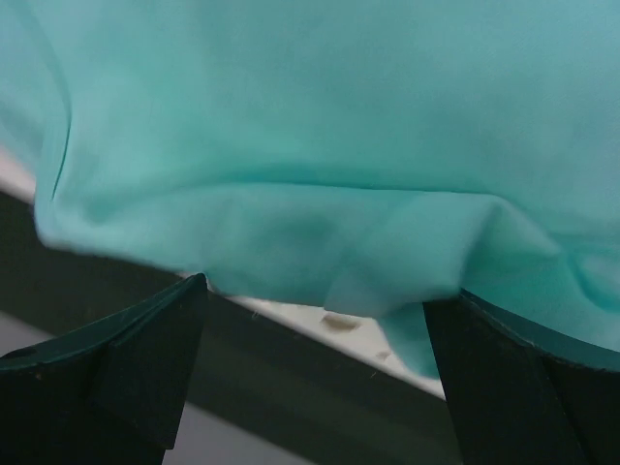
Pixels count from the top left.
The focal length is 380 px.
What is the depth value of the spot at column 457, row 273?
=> I'd say 5.4 in.
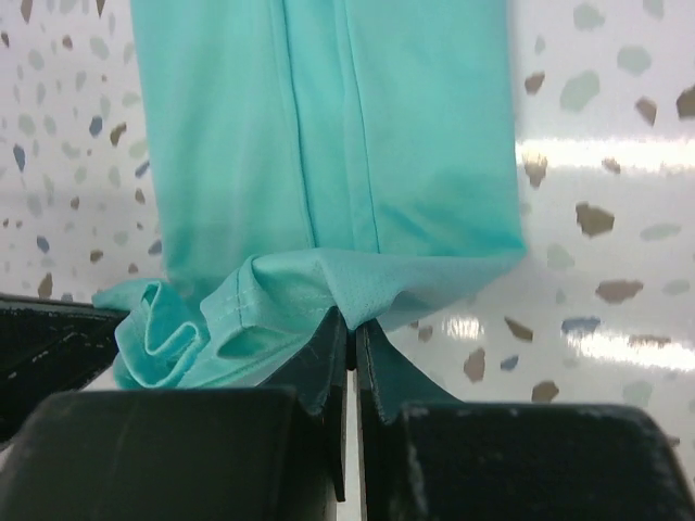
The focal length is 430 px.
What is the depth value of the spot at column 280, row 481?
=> I'd say 1.3 in.
